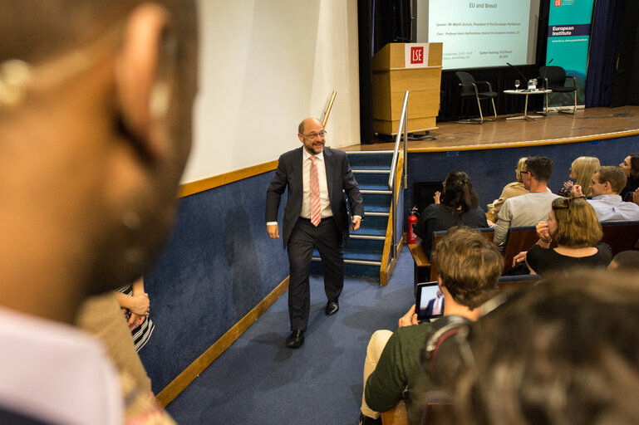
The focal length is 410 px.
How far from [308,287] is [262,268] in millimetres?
565

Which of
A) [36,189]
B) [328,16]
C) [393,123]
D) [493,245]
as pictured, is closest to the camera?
[36,189]

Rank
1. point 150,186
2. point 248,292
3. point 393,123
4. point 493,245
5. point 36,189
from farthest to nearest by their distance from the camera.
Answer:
point 393,123 > point 248,292 > point 493,245 > point 150,186 > point 36,189

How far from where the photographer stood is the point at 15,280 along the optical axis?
0.23m

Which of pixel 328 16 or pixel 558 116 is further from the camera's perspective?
pixel 558 116

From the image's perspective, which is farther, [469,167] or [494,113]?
[494,113]

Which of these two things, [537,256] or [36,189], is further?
[537,256]

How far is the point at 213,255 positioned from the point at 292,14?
2582 mm

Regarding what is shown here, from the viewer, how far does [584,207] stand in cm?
221

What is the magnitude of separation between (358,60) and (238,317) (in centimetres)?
427

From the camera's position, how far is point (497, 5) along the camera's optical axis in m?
8.78

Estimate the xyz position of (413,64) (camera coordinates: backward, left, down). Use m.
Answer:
(-6.10, -1.40, -2.22)

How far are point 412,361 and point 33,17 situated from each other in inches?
60.5

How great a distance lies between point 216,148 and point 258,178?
656 millimetres

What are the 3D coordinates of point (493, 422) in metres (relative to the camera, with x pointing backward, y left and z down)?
(-0.31, -0.13, 0.16)

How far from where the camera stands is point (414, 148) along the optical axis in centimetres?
574

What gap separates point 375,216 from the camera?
4.66 m

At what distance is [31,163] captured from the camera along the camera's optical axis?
233 mm

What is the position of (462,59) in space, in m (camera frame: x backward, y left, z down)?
(-8.89, -3.11, -3.34)

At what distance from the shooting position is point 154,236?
0.29 m

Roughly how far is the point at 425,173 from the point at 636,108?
24.1 feet

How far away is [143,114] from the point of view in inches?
10.3

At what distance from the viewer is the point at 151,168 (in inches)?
11.0
